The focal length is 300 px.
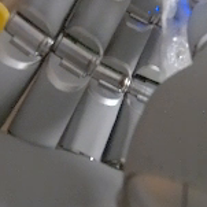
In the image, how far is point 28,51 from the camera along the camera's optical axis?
0.307ft

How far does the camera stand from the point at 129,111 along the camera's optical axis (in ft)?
0.378

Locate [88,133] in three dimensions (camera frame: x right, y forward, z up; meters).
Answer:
(-0.006, 0.109, -0.010)

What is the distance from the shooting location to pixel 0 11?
0.224m

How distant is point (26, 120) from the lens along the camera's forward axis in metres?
0.097

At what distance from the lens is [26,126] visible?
97mm

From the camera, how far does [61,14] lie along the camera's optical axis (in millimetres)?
96

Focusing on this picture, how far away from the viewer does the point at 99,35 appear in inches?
3.95

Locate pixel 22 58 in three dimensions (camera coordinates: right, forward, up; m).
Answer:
(-0.025, 0.093, 0.013)

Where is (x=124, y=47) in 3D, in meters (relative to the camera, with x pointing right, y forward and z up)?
(0.007, 0.109, 0.019)

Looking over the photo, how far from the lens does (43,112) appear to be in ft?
0.323

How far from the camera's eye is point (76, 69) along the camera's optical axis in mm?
100
